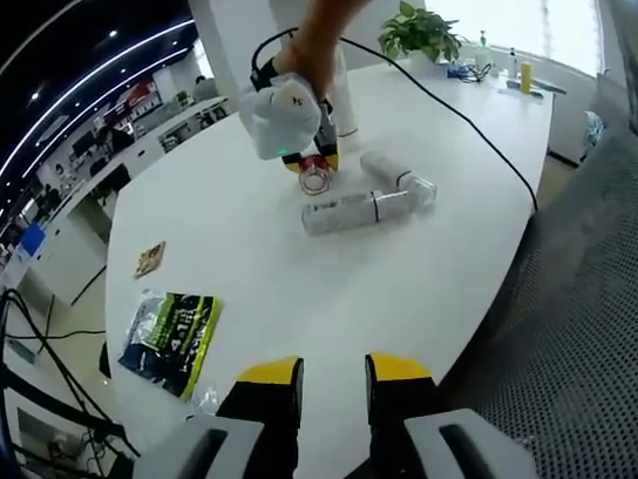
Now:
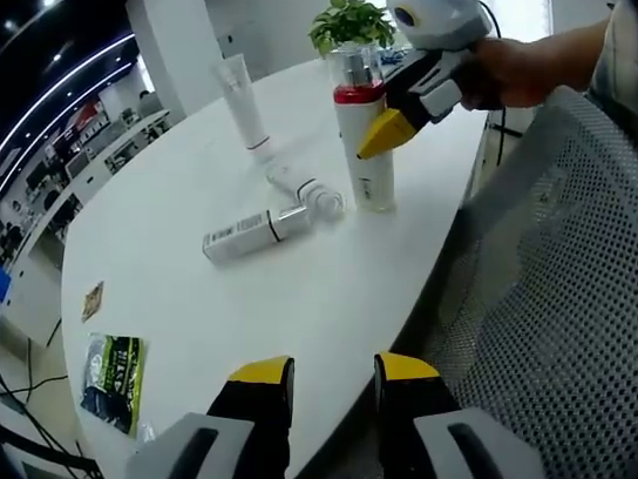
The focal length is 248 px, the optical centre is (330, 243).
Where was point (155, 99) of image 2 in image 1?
[211, 85]
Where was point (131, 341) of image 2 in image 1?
[202, 299]
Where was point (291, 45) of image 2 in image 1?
[353, 48]
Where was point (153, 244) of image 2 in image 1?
[230, 212]
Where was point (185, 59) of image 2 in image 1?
[247, 49]
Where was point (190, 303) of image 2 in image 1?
[280, 269]
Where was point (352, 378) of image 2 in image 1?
[450, 347]
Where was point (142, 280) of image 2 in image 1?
[217, 243]
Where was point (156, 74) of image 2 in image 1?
[215, 61]
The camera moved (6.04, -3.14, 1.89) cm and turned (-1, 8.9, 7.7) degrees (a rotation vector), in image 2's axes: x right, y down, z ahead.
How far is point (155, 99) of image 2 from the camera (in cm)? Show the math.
Same point in image 1: (211, 85)
Lens distortion: too large to triangulate
Depth ≈ 263.4 cm
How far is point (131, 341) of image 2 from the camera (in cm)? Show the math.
Same point in image 1: (202, 299)
Lens distortion: too large to triangulate
Depth ≈ 20.1 cm
